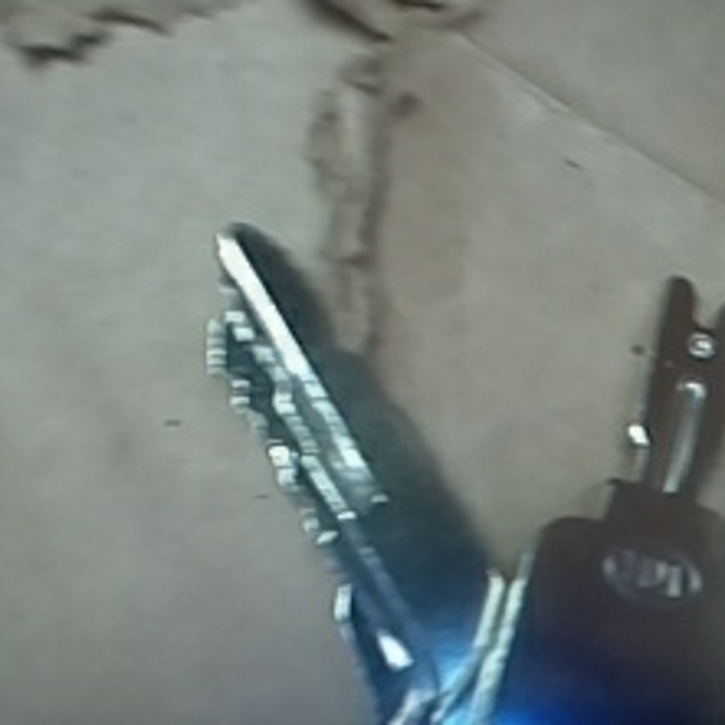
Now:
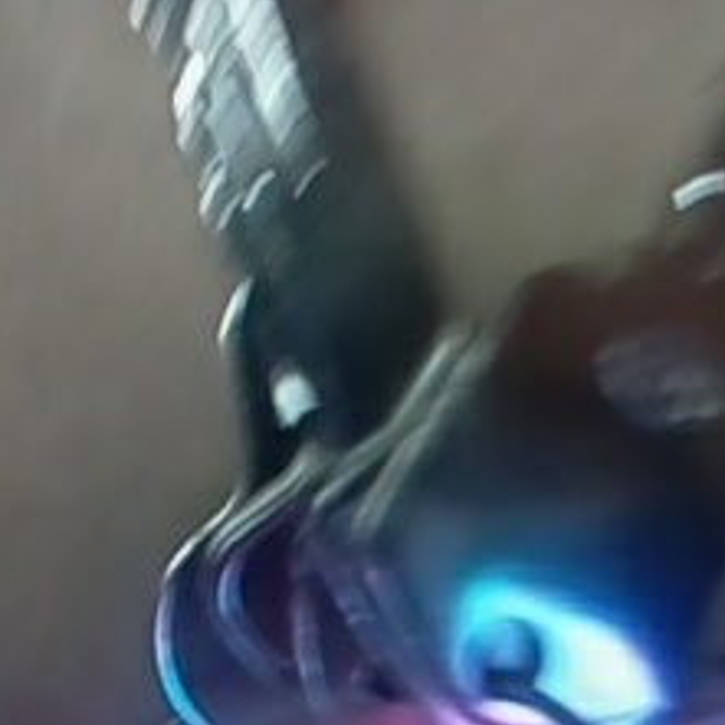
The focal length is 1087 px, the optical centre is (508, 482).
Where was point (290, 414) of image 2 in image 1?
[398, 664]
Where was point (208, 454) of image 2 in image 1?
[349, 706]
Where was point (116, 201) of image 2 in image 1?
[249, 546]
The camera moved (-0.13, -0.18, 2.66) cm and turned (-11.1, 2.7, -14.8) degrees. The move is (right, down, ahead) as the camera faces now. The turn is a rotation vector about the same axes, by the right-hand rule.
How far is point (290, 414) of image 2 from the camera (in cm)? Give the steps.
Same point in image 1: (398, 664)
Lens distortion: small
Without the rotation = (398, 664) rotated by (11.1, -2.7, 14.8) degrees = (332, 414)
Disparity in x = 332 - 290 = 42 px
Pixels from centre = 332 - 508 = -176 px
Depth = (focal length × move right - pixels from centre × move ahead) / disparity = (1087 × (-0.13) - (-176) × 2.66) / 42 = (-141.31 - (-468.16)) / 42 = 326.85 / 42 = 7.8 cm
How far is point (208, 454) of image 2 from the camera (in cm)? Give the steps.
Same point in image 1: (349, 706)
Lens distortion: small
Without the rotation = (349, 706) rotated by (11.1, -2.7, 14.8) degrees = (275, 442)
Disparity in x = 275 - 208 = 67 px
Pixels from centre = 275 - 508 = -233 px
Depth = (focal length × move right - pixels from centre × move ahead) / disparity = (1087 × (-0.13) - (-233) × 2.66) / 67 = (-141.31 - (-619.78)) / 67 = 478.47 / 67 = 7.1 cm
